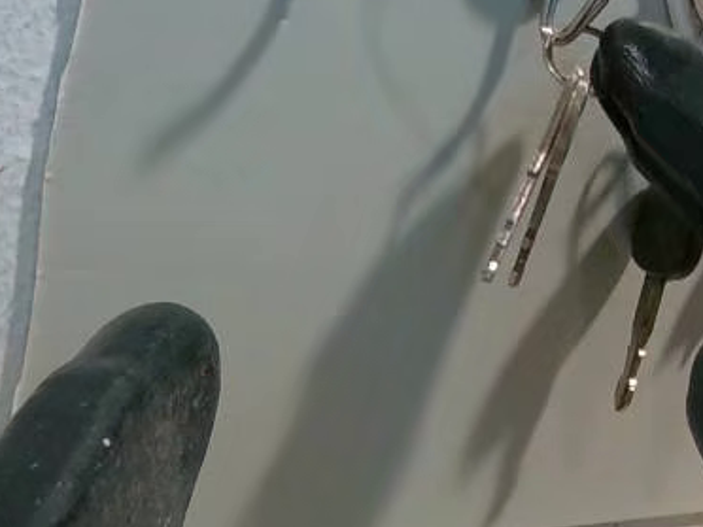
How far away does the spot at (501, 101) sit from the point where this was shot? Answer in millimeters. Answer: The range from the camera to the spot at (501, 101) is 207 mm.
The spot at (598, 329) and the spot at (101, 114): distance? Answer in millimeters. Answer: The spot at (598, 329) and the spot at (101, 114) are 171 mm apart.
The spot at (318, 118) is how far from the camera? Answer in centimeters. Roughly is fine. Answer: The depth of the spot at (318, 118) is 19 cm.
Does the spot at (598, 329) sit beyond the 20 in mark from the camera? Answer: no
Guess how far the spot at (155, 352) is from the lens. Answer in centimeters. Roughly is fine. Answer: In this image, the depth of the spot at (155, 352) is roughly 8 cm.
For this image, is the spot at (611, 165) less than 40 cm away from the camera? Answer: yes
